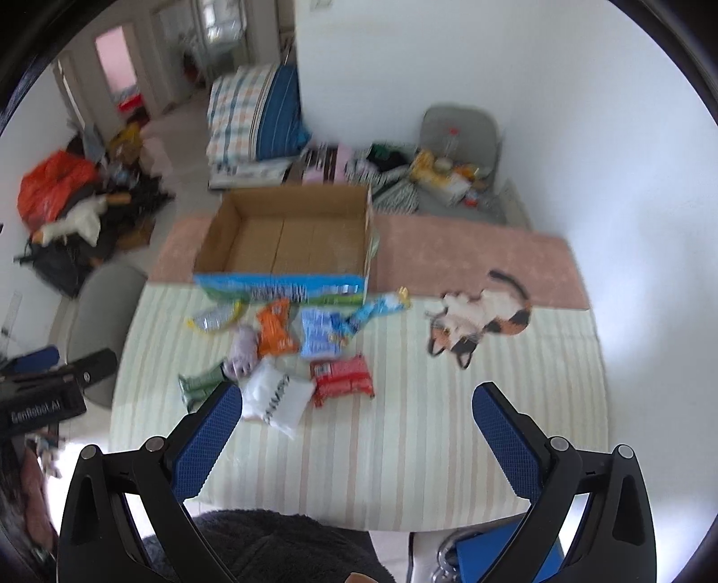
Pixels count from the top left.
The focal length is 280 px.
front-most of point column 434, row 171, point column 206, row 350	point column 206, row 350
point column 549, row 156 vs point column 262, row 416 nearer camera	point column 262, row 416
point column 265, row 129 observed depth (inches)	42.3
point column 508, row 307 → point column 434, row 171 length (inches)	32.3
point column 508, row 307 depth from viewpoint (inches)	22.5
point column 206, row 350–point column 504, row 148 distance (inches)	56.5
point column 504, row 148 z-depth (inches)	41.3
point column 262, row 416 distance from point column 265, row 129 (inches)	48.6
